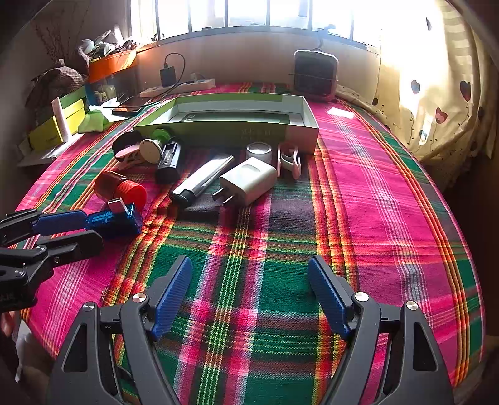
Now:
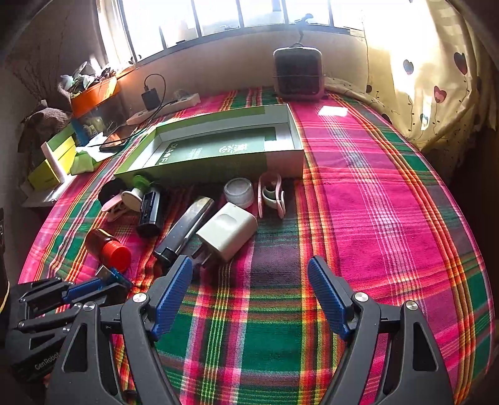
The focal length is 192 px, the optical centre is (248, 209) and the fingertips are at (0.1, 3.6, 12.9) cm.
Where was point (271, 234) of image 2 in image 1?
[287, 190]
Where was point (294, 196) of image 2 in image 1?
[307, 166]
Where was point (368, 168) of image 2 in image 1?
[369, 158]
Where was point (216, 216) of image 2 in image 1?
[241, 166]
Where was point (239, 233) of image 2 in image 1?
[262, 181]
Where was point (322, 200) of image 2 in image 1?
[331, 173]
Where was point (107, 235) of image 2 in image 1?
[121, 176]
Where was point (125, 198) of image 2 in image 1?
[144, 147]
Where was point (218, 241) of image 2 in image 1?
[243, 183]
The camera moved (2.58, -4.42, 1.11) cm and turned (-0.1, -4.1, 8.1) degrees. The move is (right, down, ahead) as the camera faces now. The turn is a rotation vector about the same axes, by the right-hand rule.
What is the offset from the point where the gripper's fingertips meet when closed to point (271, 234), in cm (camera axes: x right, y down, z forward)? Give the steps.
Match in image 1: (287, 190)
Lens distortion: small
Corrected for the turn = (287, 190) rotated by (0.1, 4.1, -8.1) degrees = (298, 183)
Parallax in y = 183 - 234 = -51 px
Pixels from centre = 183 - 209 = -26 px
Depth = (focal length × move down - pixels from centre × move ahead) / parallax = (192 × (-4.42) - (-26) × 1.11) / (-51) = (-848.64 - (-28.86)) / (-51) = -819.78 / (-51) = 16.1 cm
Right of the camera = (x - centre x) × depth / focal length = (271 - 248) × 16.1 / 192 = 1.9 cm
Down from the camera = (y - centre y) × depth / focal length = (234 - 209) × 16.1 / 192 = 2.1 cm
Offset = (right, down, depth) - fingertips = (1.9, 2.1, 16.1) - (0.1, 3.6, 12.9) = (1.8, -1.5, 3.2) cm
Between the fingers? no
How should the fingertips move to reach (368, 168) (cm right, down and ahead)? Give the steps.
Match in image 1: (369, 158)
Lens distortion: too large to triangulate
Depth by eye ≈ 19.5 cm
Right of the camera ≈ 14.4 cm
Down from the camera ≈ -4.9 cm
Offset = (right, down, depth) - fingertips = (14.4, -4.9, 19.5) - (0.1, 3.6, 12.9) = (14.3, -8.5, 6.6) cm
Between the fingers? no
